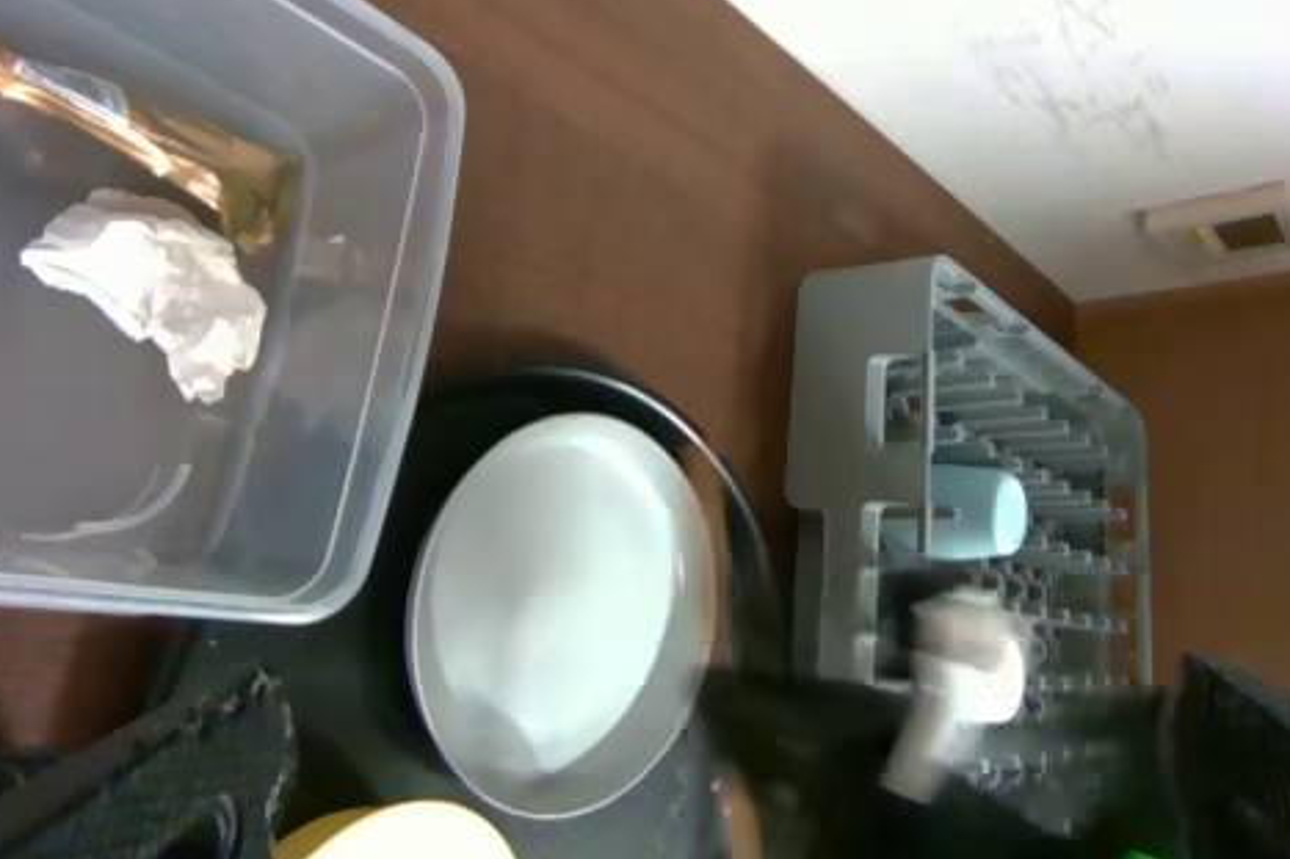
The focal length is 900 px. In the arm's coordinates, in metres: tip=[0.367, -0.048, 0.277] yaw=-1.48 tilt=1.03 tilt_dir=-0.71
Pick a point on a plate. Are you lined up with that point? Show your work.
Plate: at (556, 606)
Spot straight below the gripper: (112, 613)
Gap right in the image ~ 0.216 m
Gap up in the image ~ -0.009 m
Image right, in the arm's axes = (cos(yaw), sin(yaw)) = (cos(-1.48), sin(-1.48)) = (0.091, -0.996)
Image up, in the arm's axes = (-sin(yaw), cos(yaw)) = (0.996, 0.091)
Move = gap right * image right + gap up * image up = 0.216 * (0.091, -0.996) + (-0.009) * (0.996, 0.091) = (0.011, -0.216) m
Target = tip + move = (0.367, -0.048) + (0.011, -0.216) = (0.378, -0.264) m
Distance to move = sqrt(0.011**2 + (-0.216)**2) = 0.216 m
Lined up (within 0.02 m)? 0.216 >= 0.02, so no
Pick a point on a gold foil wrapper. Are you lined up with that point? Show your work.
Gold foil wrapper: at (17, 87)
Spot straight below the gripper: (112, 613)
Gap right in the image ~ -0.029 m
Gap up in the image ~ 0.145 m
Image right, in the arm's axes = (cos(yaw), sin(yaw)) = (cos(-1.48), sin(-1.48)) = (0.091, -0.996)
Image up, in the arm's axes = (-sin(yaw), cos(yaw)) = (0.996, 0.091)
Move = gap right * image right + gap up * image up = -0.029 * (0.091, -0.996) + 0.145 * (0.996, 0.091) = (0.142, 0.042) m
Target = tip + move = (0.367, -0.048) + (0.142, 0.042) = (0.509, -0.006) m
Distance to move = sqrt(0.142**2 + 0.042**2) = 0.148 m
Lined up (within 0.02 m)? 0.148 >= 0.02, so no
